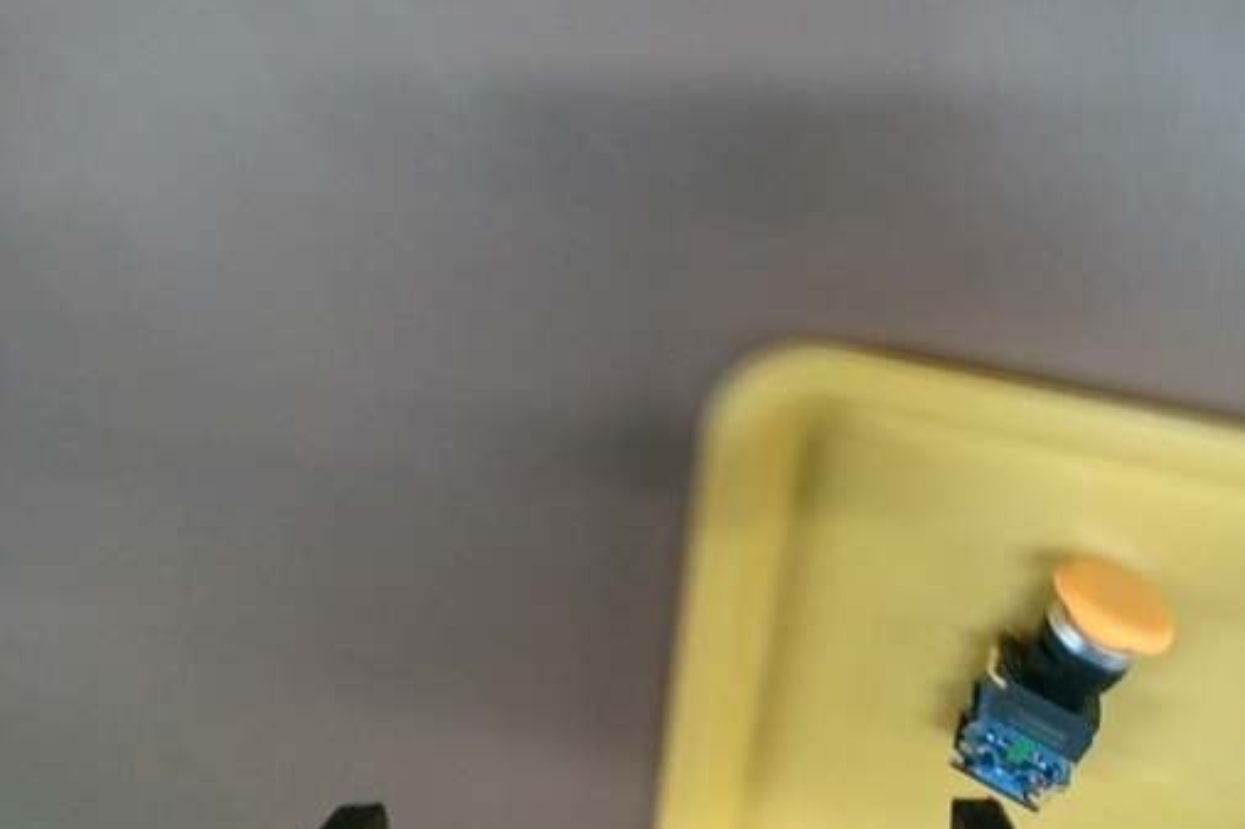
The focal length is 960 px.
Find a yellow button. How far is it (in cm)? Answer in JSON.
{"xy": [1113, 608], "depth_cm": 29.0}
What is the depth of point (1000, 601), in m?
0.318
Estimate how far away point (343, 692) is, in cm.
41.7
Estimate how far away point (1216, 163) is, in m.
0.253
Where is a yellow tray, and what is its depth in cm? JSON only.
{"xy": [889, 505], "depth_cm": 31.6}
